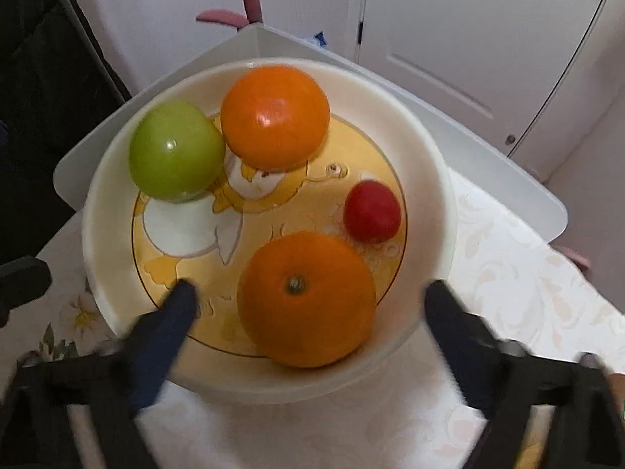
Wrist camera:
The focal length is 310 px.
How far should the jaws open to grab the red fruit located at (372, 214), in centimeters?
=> 2.8
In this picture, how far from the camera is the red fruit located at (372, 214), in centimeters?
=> 14.6
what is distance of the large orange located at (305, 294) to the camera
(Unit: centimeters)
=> 10.7
